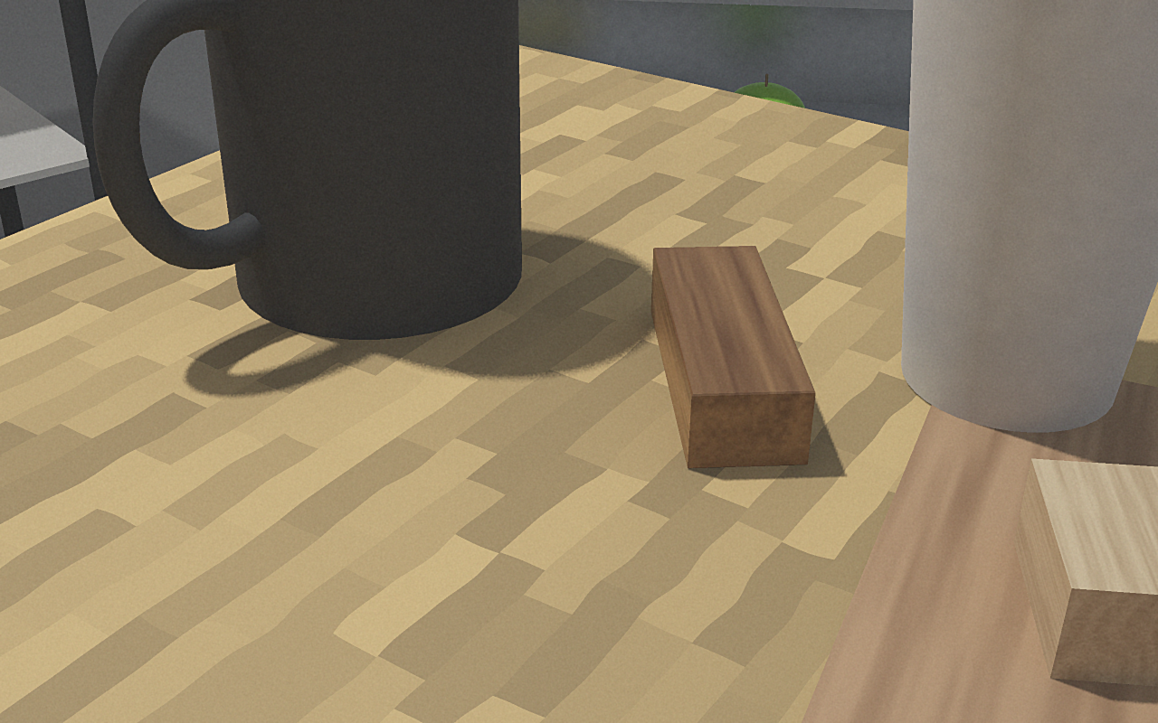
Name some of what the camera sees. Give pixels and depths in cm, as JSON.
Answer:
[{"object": "mug", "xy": [338, 156], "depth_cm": 32.7}]

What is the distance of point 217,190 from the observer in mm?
433

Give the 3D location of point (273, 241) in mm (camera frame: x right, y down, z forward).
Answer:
(-76, -30, 345)

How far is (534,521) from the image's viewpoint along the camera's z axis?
28.6 cm

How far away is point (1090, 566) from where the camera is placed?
0.242 m

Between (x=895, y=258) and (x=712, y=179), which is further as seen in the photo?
(x=712, y=179)

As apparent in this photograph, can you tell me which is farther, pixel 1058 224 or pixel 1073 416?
pixel 1073 416

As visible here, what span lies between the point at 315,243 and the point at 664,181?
14.1 cm

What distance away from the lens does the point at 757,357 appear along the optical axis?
30.8 cm

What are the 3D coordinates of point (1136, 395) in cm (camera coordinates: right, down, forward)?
(13.3, 0.8, 33.1)

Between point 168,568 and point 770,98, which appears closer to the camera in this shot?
point 168,568

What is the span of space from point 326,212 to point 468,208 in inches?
1.38

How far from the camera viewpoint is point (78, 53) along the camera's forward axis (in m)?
1.208

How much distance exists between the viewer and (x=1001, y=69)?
0.896ft

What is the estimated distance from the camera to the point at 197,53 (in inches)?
98.77

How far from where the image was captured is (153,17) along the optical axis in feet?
0.999

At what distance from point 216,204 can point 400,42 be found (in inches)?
5.17
